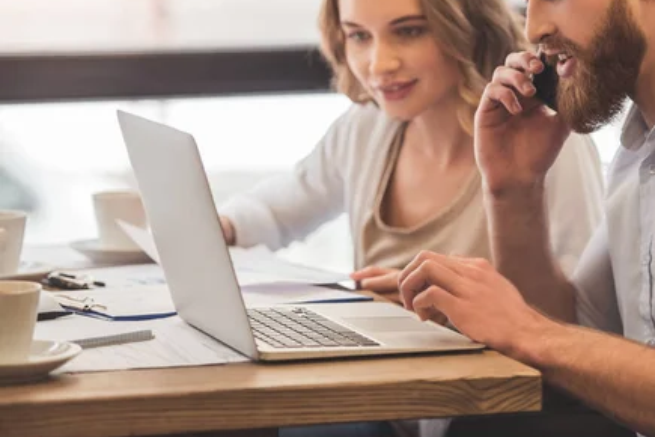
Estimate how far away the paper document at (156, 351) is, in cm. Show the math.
Edges: (57, 371), (249, 360)
Actual size: about 17.7 cm
Size in the image = sqrt((249 - 57)^2 + (371 - 360)^2) = 192 px
Focal length: about 2560 px
Depth = focal length * actual size / size in the image = 2560 * 17.7 / 192 = 236.0 cm
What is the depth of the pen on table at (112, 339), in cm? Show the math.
Edges: (74, 344), (153, 333)
Actual size: about 7.4 cm
Size in the image = sqrt((153 - 74)^2 + (344 - 333)^2) = 80 px
Depth = focal length * actual size / size in the image = 2560 * 7.4 / 80 = 236.8 cm
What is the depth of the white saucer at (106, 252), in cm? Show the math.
Edges: (71, 247), (152, 261)
Actual size: about 9.7 cm
Size in the image = sqrt((152 - 71)^2 + (261 - 247)^2) = 82 px
Depth = focal length * actual size / size in the image = 2560 * 9.7 / 82 = 302.8 cm
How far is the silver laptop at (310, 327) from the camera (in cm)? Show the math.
Edges: (119, 111), (450, 350)
Actual size: about 38.4 cm
Size in the image = sqrt((450 - 119)^2 + (350 - 111)^2) = 408 px
Depth = focal length * actual size / size in the image = 2560 * 38.4 / 408 = 240.9 cm
